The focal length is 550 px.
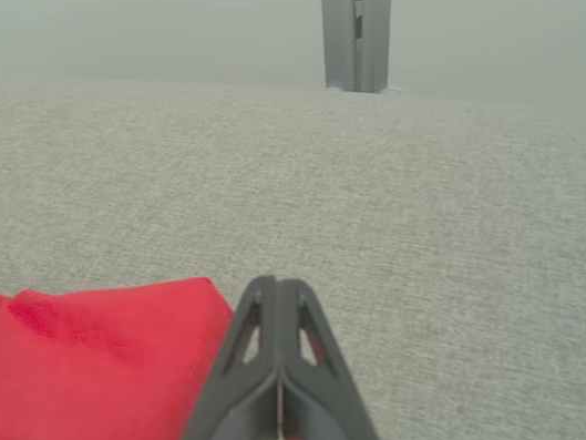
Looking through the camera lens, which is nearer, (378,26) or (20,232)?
(20,232)

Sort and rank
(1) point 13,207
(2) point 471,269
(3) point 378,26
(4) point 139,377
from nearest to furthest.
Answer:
(4) point 139,377 → (2) point 471,269 → (1) point 13,207 → (3) point 378,26

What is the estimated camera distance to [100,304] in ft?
0.61

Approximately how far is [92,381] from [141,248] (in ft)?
0.32

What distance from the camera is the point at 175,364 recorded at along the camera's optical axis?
0.534 feet

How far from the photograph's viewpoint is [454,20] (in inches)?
23.98

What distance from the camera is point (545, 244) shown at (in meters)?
0.23

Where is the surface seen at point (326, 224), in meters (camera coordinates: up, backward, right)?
(-0.002, -0.248, 0.015)

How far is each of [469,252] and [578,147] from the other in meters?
0.12

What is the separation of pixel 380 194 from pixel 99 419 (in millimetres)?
168

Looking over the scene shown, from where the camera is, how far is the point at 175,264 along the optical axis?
0.23m

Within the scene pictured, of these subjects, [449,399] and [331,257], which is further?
[331,257]

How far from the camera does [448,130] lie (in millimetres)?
324

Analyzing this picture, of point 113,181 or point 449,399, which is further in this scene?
point 113,181

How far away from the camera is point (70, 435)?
13.7cm

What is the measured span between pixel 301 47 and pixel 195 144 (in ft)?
1.31

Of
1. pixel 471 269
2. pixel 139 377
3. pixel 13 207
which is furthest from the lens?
pixel 13 207

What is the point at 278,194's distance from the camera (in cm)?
27.0

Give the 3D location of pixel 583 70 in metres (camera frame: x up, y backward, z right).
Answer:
(0.157, -0.600, 0.306)

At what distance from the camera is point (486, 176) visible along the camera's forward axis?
0.27 metres

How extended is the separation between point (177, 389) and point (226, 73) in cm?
61.9

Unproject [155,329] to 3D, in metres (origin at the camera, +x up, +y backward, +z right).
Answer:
(-0.036, -0.174, -0.045)

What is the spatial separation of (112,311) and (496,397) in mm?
129
